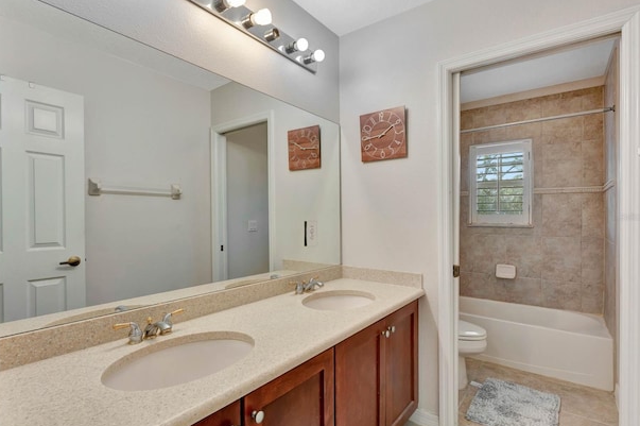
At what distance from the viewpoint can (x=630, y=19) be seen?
1288mm

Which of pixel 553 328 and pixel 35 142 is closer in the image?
pixel 35 142

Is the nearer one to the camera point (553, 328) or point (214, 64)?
point (214, 64)

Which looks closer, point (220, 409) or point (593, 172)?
point (220, 409)

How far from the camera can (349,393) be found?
1.23 meters

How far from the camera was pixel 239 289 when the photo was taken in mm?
1486

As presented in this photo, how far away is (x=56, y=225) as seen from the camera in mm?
984

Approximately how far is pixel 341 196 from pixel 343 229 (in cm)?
23

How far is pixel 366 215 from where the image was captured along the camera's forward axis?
2.03m

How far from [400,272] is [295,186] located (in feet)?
2.72

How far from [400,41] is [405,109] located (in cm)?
42

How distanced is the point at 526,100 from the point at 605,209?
1.17 meters

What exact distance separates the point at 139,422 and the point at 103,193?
79 cm

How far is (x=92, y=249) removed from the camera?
3.52 feet

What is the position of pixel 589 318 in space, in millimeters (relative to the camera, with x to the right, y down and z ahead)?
(2271, 887, 2626)

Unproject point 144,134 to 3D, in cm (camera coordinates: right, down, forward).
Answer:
(-68, -30, 121)

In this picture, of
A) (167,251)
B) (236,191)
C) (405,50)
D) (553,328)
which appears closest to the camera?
(167,251)

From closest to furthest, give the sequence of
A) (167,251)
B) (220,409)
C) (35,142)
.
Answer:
(220,409) < (35,142) < (167,251)

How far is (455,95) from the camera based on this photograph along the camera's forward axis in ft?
5.83

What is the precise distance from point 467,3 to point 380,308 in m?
1.66

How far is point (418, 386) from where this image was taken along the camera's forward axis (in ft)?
5.95

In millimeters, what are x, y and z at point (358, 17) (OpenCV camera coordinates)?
(236, -1206, 1942)

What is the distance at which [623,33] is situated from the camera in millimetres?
1308
